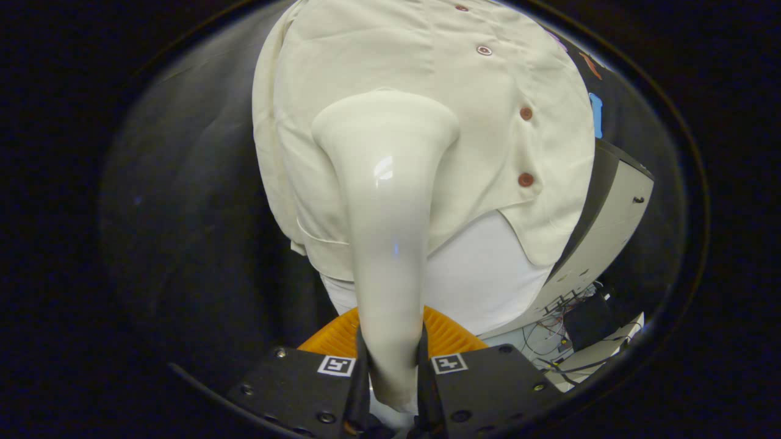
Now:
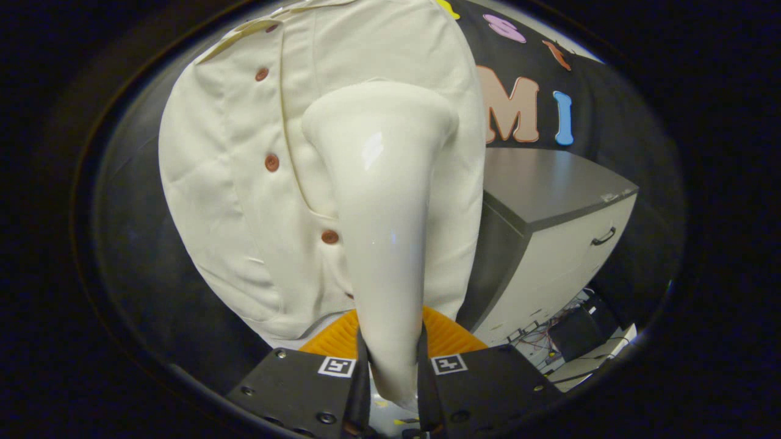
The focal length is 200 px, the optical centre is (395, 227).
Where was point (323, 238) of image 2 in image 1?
[521, 115]
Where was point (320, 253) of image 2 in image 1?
[515, 128]
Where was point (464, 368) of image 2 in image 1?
on the gripper
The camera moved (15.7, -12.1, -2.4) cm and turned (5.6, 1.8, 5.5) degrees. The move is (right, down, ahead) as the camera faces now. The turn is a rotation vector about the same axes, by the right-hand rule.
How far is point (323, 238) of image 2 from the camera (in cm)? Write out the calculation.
Same point in image 1: (521, 115)
Lens distortion: too large to triangulate
Estimated depth ≈ 16.0 cm
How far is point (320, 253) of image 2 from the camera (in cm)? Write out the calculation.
Same point in image 1: (515, 128)
Lens distortion: too large to triangulate
Estimated depth ≈ 16.6 cm
